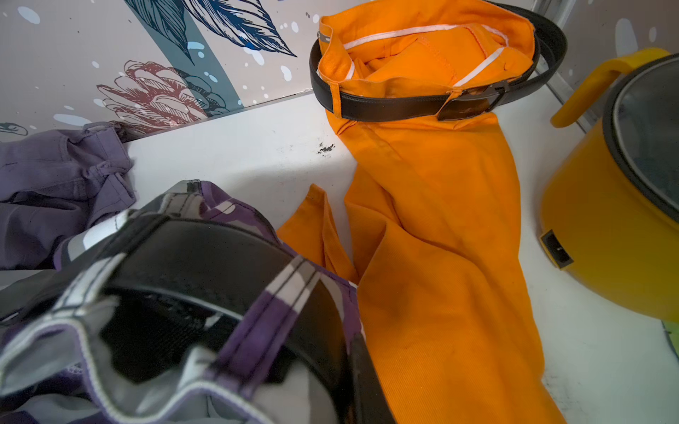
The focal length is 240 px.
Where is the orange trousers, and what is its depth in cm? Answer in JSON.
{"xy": [432, 198], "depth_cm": 24.7}
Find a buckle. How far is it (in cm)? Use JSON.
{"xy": [470, 105], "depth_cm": 30.8}
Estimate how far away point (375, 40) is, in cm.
38.0
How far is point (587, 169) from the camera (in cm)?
18.7
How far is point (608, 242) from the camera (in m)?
0.18
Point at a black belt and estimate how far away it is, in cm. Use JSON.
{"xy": [369, 109], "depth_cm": 30.0}
